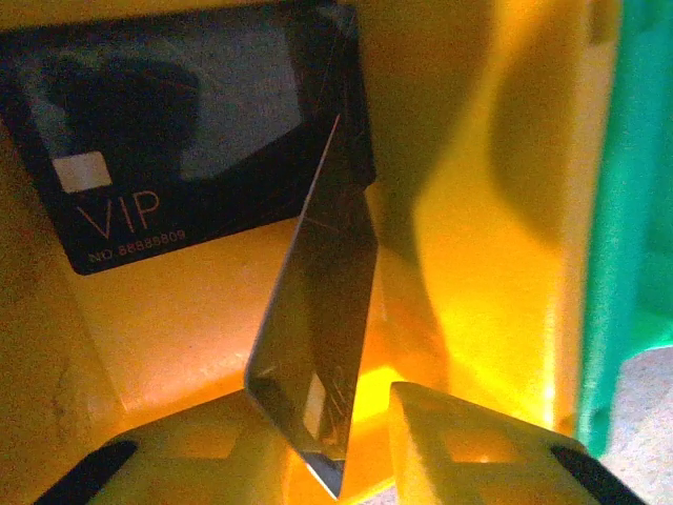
**Question:** Stitching this image onto the left end of a panorama, would the black VIP card near column 157, row 158 sit nearer the stitch line than the far edge?
**Answer:** no

**Question:** To pan the camera from the black VIP card near column 157, row 158 toward the dark card near column 321, row 346, which way should it not turn, right or left?
**Answer:** left

**Question:** With y measured downward from the top of the image, whose center has the lower y number, the black VIP card near column 157, row 158 or the dark card near column 321, row 346?
**Answer:** the black VIP card

